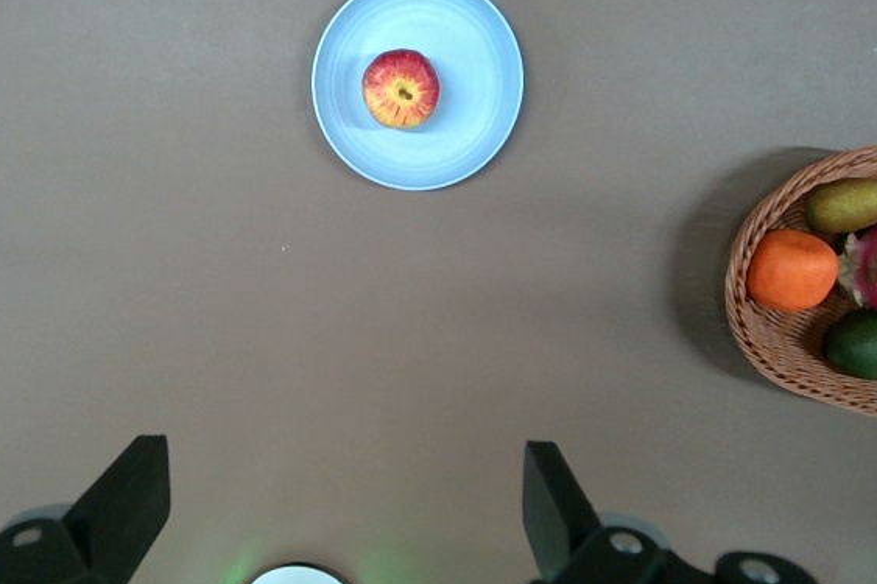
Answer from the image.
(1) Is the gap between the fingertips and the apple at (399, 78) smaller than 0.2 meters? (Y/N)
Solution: N
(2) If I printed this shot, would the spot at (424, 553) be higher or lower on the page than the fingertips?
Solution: lower
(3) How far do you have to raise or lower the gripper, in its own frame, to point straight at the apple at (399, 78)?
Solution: up 0.178 meters
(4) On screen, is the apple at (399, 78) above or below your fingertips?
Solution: above
